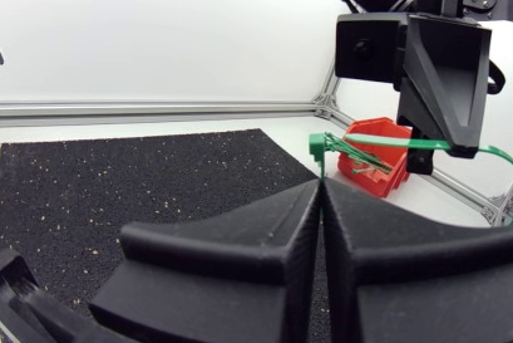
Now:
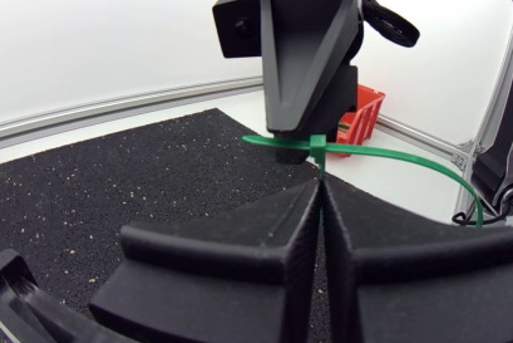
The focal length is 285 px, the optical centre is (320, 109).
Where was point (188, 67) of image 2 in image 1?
[236, 82]
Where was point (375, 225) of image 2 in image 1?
on the gripper
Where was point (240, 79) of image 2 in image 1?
[284, 103]
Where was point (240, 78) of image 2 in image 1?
[284, 101]
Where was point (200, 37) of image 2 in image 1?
[252, 54]
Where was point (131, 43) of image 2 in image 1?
[183, 49]
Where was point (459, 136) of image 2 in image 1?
[492, 189]
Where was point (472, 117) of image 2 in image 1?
[508, 172]
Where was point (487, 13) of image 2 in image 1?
out of view
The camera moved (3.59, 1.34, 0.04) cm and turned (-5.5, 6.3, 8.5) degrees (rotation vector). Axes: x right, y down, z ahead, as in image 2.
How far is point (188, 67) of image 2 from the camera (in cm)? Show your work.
In image 1: (236, 82)
Lens distortion: too large to triangulate
Depth by eye ≈ 70.9 cm
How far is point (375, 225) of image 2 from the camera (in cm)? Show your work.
In image 1: it moves with the camera, so can't triangulate
Depth by eye ≈ 5.5 cm
